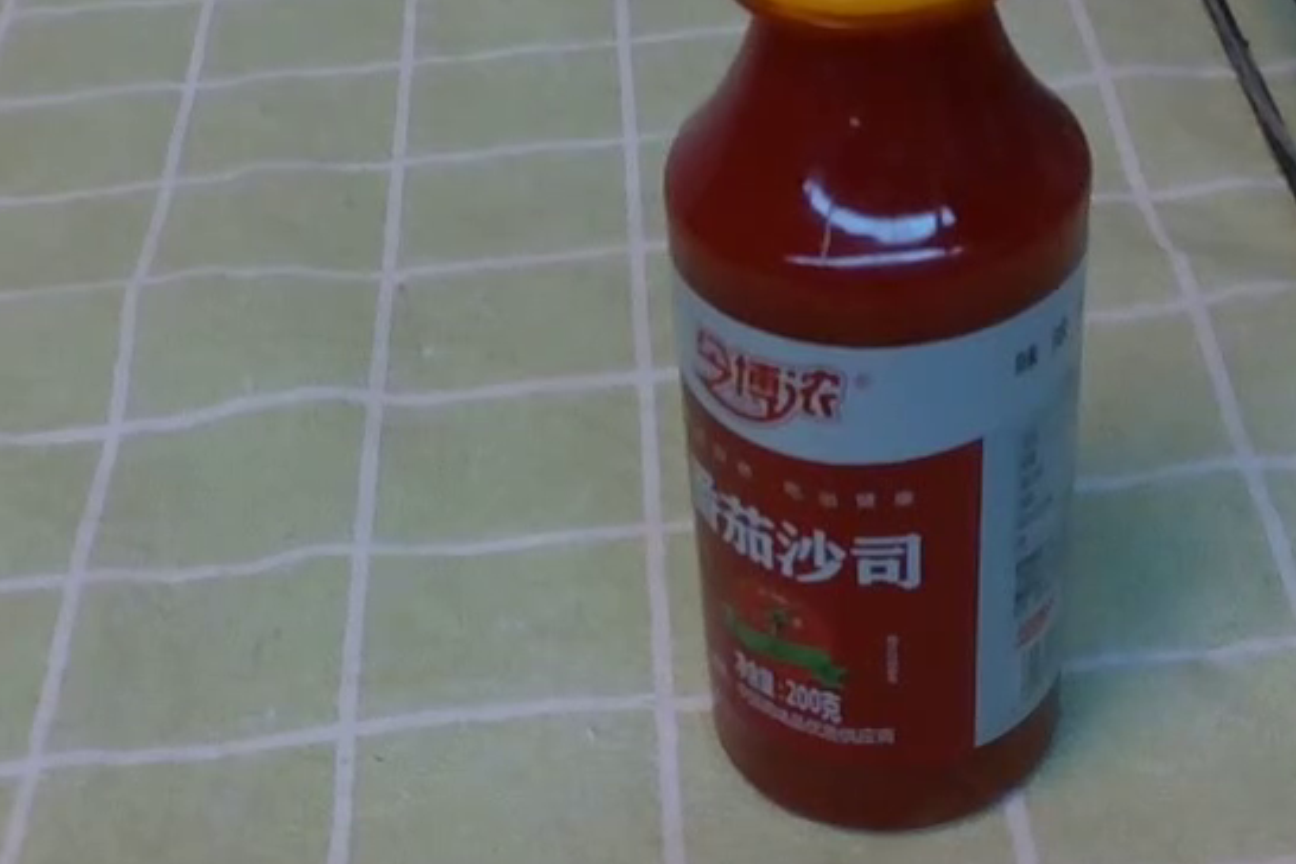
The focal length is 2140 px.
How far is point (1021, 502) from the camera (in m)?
0.257
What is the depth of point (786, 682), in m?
0.280
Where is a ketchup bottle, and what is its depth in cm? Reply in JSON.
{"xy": [879, 181], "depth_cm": 23.3}
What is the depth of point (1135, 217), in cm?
39.5
